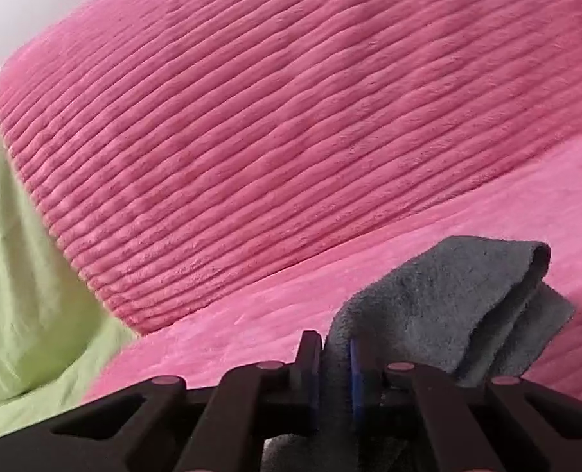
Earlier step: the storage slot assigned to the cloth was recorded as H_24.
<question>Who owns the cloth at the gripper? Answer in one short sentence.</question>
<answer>I can't tell from the photo who owns it.</answer>
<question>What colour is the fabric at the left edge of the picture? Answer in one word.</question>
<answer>Green</answer>
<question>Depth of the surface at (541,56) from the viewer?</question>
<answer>Roughly 44.3 cm</answer>
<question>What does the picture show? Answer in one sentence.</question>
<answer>A black gripper is at a dark grey cloth in front of a pink ribbed surface, with light green fabric at the left.</answer>
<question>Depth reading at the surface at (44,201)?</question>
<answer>Roughly 58.2 cm</answer>
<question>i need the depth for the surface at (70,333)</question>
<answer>Roughly 69.0 cm</answer>
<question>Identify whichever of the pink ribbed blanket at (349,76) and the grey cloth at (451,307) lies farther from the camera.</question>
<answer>The pink ribbed blanket</answer>
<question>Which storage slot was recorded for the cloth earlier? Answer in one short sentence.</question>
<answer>The recorded storage slot was H_24.</answer>
